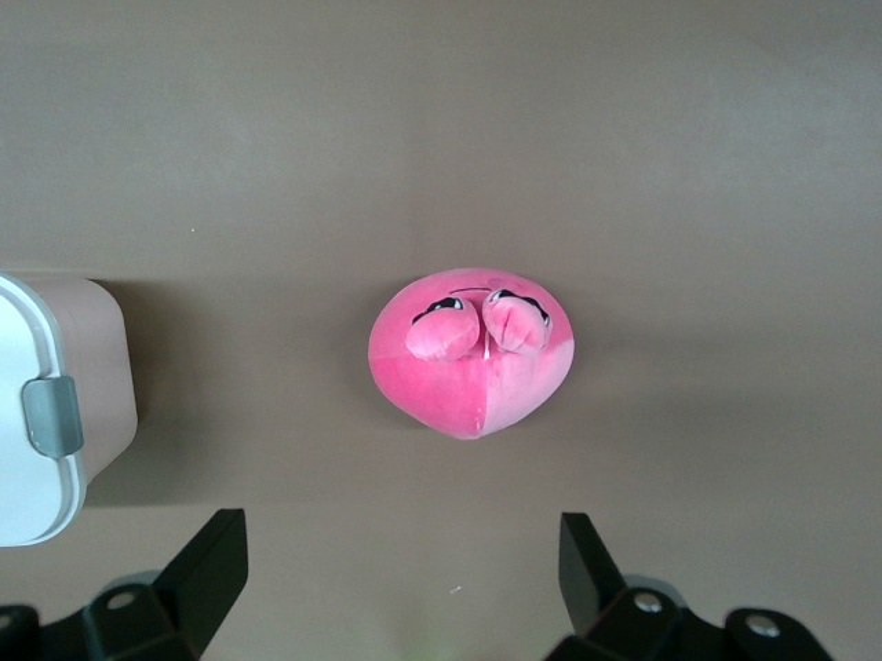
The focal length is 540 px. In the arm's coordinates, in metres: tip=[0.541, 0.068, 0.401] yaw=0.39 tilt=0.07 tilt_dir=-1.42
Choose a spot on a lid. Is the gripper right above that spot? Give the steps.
Lid: at (42, 427)
Where the gripper would land: (431, 357)
Error right in the image ≈ -0.306 m
Error up in the image ≈ -0.055 m
Image right, in the arm's axes = (cos(yaw), sin(yaw)) = (cos(0.39), sin(0.39)) = (0.925, 0.380)
Image up, in the arm's axes = (-sin(yaw), cos(yaw)) = (-0.380, 0.925)
Move = error right × image right + error up × image up = -0.306 × (0.925, 0.380) + (-0.055) × (-0.380, 0.925) = (-0.262, -0.167) m
Goal = tip + move = (0.541, 0.068) + (-0.262, -0.167) = (0.279, -0.099) m
Distance to move = √((-0.262)² + (-0.167)²) = 0.311 m
Lined up (within 0.02 m)? 0.311 ≥ 0.02, so no
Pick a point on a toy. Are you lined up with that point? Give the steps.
Toy: at (470, 347)
Where the gripper would land: (431, 357)
Error right in the image ≈ 0.029 m
Error up in the image ≈ 0.005 m
Image right, in the arm's axes = (cos(yaw), sin(yaw)) = (cos(0.39), sin(0.39)) = (0.925, 0.380)
Image up, in the arm's axes = (-sin(yaw), cos(yaw)) = (-0.380, 0.925)
Move = error right × image right + error up × image up = 0.029 × (0.925, 0.380) + 0.005 × (-0.380, 0.925) = (0.025, 0.016) m
Goal = tip + move = (0.541, 0.068) + (0.025, 0.016) = (0.566, 0.084) m
Distance to move = √(0.025² + 0.016²) = 0.030 m
Lined up (within 0.02 m)? 0.030 ≥ 0.02, so no
